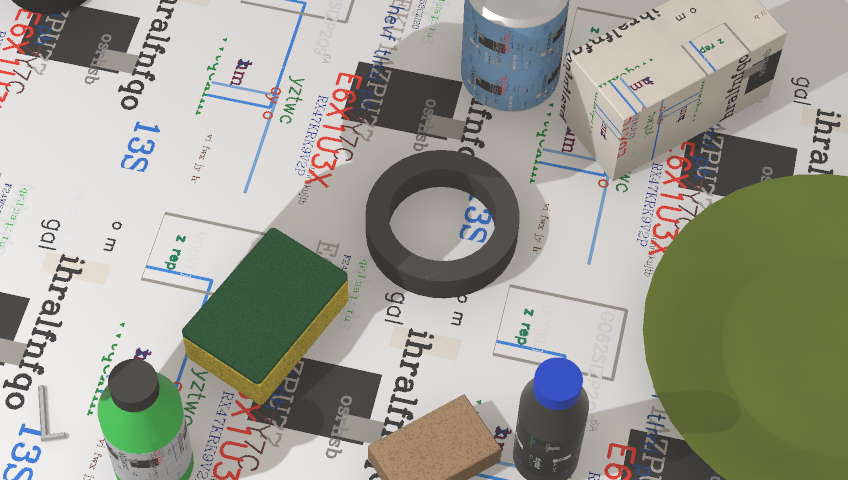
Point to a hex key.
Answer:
(44, 418)

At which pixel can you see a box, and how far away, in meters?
(668, 78), 1.324 meters

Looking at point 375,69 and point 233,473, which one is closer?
point 233,473

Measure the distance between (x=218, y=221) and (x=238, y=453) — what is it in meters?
0.182

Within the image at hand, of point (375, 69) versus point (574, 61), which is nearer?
point (574, 61)

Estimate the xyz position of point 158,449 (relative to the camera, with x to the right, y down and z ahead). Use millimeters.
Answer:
(-165, 131, 1180)

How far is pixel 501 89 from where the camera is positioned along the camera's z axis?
4.515 feet

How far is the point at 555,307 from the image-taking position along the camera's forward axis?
1319mm

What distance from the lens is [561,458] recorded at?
47.82 inches

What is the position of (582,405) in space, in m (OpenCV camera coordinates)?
(0.099, 0.103, 1.182)

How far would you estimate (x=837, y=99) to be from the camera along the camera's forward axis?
4.639 ft

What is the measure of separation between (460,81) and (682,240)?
0.709 ft

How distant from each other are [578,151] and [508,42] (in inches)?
4.29

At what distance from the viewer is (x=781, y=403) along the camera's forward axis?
1.279 metres

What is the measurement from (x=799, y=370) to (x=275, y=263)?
0.365 meters

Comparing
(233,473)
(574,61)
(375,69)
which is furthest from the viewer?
(375,69)

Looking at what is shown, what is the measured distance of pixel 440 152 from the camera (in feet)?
4.447

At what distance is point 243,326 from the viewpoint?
126.5 cm

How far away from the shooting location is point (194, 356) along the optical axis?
4.206ft
